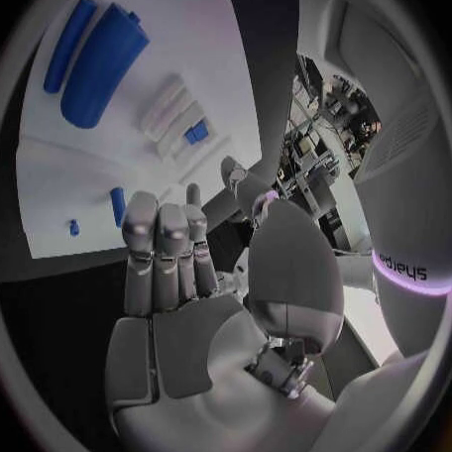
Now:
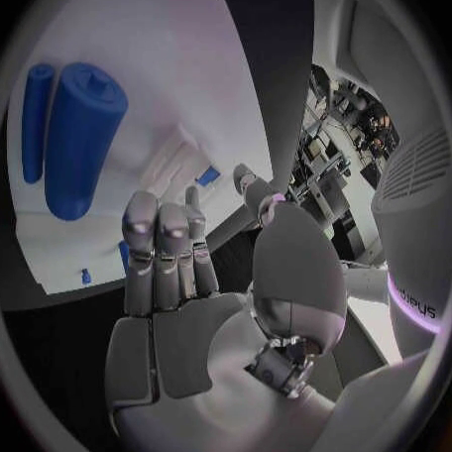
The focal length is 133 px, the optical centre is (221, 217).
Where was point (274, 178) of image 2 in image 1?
[262, 160]
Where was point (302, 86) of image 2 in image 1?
[290, 67]
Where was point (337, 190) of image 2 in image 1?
[325, 187]
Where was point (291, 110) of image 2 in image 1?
[279, 88]
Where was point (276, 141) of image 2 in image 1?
[264, 116]
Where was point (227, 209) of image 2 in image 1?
[216, 182]
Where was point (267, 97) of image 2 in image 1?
[257, 70]
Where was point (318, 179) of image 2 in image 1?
[306, 175]
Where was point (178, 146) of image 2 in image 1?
[179, 93]
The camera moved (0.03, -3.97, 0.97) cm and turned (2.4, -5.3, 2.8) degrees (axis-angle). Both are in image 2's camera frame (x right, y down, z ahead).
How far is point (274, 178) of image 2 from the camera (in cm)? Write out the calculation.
Match in image 1: (262, 160)
Lens distortion: too large to triangulate
Estimated depth ≈ 33.4 cm
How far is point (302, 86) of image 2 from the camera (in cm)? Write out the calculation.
Match in image 1: (290, 67)
Lens distortion: too large to triangulate
Estimated depth ≈ 11.7 cm
